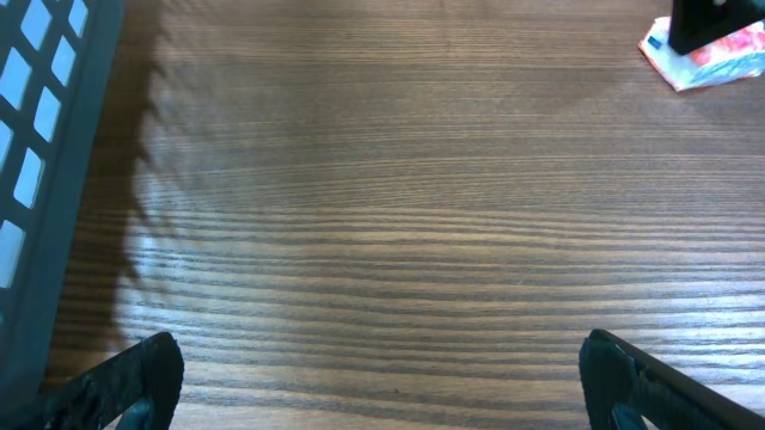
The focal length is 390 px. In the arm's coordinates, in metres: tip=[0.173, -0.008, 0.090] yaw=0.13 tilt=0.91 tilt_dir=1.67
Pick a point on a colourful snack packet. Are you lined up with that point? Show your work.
Colourful snack packet: at (729, 60)
Where the gripper would land if it went straight down: (372, 379)
Offset right in the image ≈ 0.247 m
Offset up in the image ≈ 0.209 m
Image right, in the arm's axes = (cos(yaw), sin(yaw)) = (cos(0.13), sin(0.13)) = (0.992, 0.130)
Image up, in the arm's axes = (-sin(yaw), cos(yaw)) = (-0.130, 0.992)
Move = offset right * image right + offset up * image up = 0.247 * (0.992, 0.130) + 0.209 * (-0.130, 0.992) = (0.218, 0.239) m
Target = tip + move = (0.173, -0.008) + (0.218, 0.239) = (0.391, 0.231) m
Distance to move = sqrt(0.218^2 + 0.239^2) = 0.323 m
Lined up (within 0.02 m)? 0.323 >= 0.02, so no
